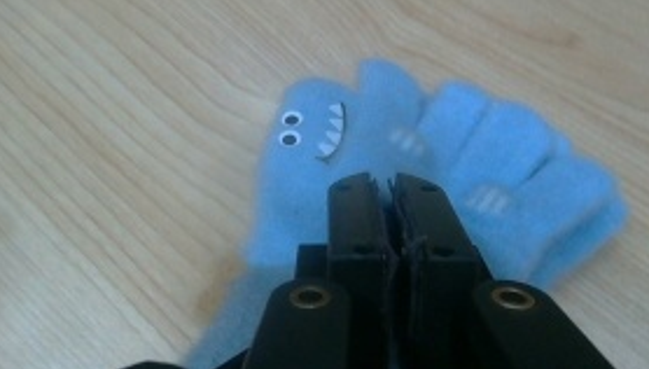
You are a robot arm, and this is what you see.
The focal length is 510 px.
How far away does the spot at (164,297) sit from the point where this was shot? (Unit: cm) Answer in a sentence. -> It's about 14.5 centimetres away.
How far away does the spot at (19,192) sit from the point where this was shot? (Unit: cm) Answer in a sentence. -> It's about 16.1 centimetres away.
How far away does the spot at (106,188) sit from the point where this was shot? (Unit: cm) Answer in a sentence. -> It's about 16.1 centimetres away.
